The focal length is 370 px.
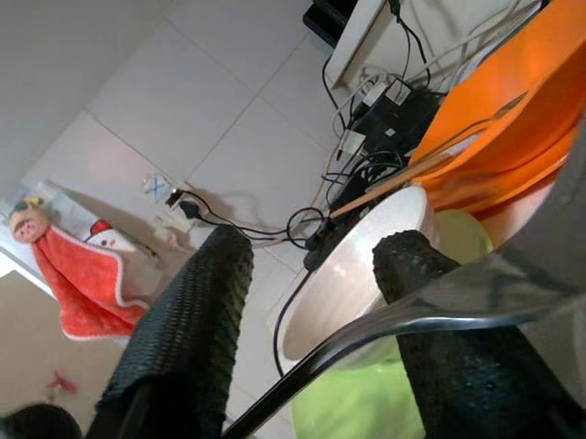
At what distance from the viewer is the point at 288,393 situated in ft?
0.244

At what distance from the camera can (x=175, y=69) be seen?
0.833 meters

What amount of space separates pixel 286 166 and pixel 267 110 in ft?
0.460

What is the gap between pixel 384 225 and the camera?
31.2 centimetres

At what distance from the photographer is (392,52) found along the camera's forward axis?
2.226 feet

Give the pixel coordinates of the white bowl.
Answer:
(357, 266)

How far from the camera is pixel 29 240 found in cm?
73.4

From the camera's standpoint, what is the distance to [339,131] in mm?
842

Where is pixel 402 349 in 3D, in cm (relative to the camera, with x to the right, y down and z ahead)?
(2.4, 2.9, 7.8)

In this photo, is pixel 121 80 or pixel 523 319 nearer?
pixel 523 319

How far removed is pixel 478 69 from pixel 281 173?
1.684 ft

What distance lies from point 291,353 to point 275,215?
57.6 cm

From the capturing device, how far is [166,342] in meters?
0.061

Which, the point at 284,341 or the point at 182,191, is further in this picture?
the point at 182,191

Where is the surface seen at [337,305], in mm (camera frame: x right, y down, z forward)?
(41, 80, 327)

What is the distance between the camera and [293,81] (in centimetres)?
85.9

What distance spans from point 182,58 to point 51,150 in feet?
1.157

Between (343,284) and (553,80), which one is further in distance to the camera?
(343,284)
